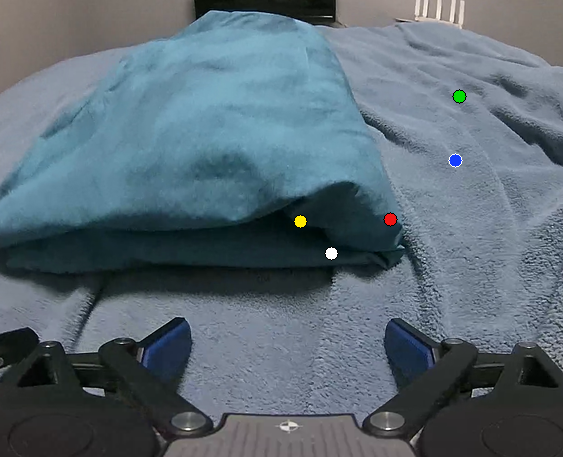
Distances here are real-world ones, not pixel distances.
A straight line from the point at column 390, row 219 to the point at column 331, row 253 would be 37 millimetres long.
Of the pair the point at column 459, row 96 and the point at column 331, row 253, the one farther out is the point at column 459, row 96.
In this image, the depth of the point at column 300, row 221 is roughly 170 millimetres.
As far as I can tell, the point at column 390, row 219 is 172 millimetres from the camera.
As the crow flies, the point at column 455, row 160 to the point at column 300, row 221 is 174 millimetres.
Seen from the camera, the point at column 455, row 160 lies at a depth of 259 millimetres.
